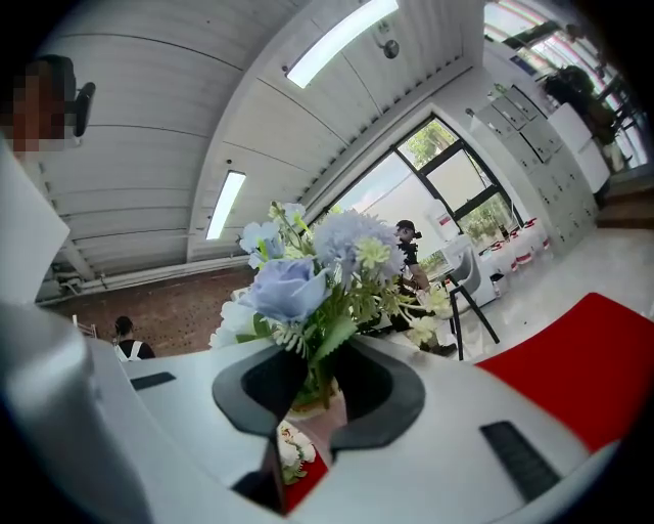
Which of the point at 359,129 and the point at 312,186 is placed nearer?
the point at 359,129

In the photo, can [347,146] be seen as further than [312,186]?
No

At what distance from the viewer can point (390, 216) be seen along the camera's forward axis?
250.7 centimetres

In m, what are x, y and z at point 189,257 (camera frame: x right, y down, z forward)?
(-2.463, -0.012, 2.326)

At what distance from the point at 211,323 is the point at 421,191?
14.186 ft

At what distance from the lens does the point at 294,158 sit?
6.557 ft

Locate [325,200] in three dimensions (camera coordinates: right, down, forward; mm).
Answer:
(34, -1123, 2894)

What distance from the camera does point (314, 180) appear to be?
2665mm

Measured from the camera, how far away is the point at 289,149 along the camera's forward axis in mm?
1821

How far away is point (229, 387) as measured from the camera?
65mm

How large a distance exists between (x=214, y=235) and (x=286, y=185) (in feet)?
4.63

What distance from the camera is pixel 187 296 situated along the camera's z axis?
2.31 meters

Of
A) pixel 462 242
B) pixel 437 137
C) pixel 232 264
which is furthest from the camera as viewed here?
pixel 232 264

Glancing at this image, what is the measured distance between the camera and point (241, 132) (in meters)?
1.29

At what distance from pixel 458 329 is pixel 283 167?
275.1cm

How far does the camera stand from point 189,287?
2.42 metres
